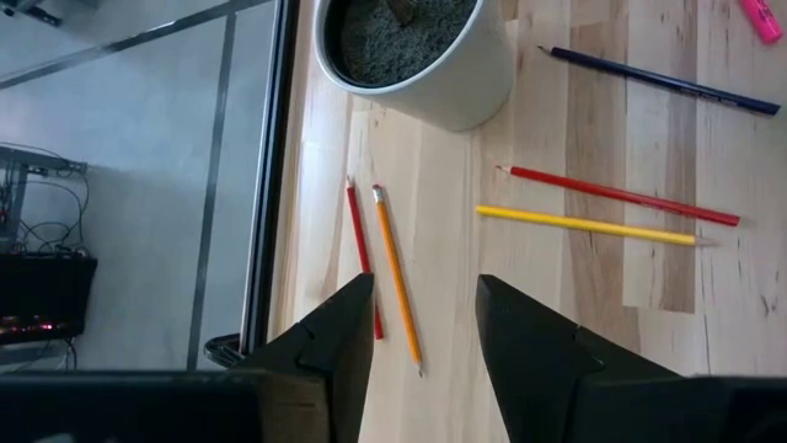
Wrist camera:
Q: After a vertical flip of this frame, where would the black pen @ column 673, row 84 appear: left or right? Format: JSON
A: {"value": "right"}
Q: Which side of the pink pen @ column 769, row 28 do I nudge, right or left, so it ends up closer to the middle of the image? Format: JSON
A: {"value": "right"}
